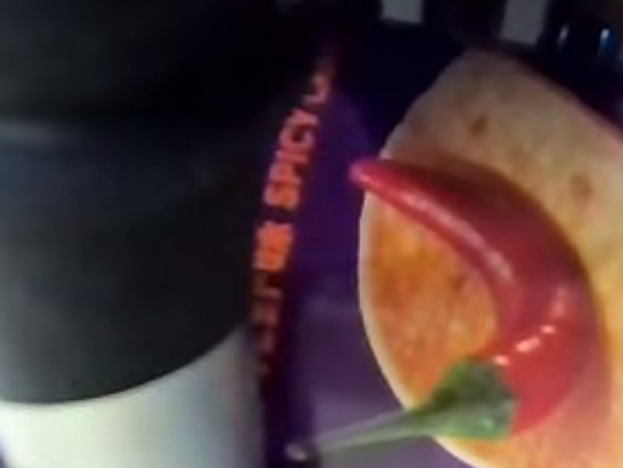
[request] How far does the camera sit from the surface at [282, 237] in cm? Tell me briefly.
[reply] 8.2 cm, roughly.
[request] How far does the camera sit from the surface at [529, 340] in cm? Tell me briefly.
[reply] 7.8 cm, roughly.
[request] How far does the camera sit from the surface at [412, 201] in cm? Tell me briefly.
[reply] 8.1 cm, roughly.
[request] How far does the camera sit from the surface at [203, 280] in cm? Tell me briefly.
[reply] 6.1 cm, roughly.
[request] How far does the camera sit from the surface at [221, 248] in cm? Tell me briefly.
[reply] 6.1 cm, roughly.
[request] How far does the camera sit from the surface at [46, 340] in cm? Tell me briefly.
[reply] 5.9 cm, roughly.
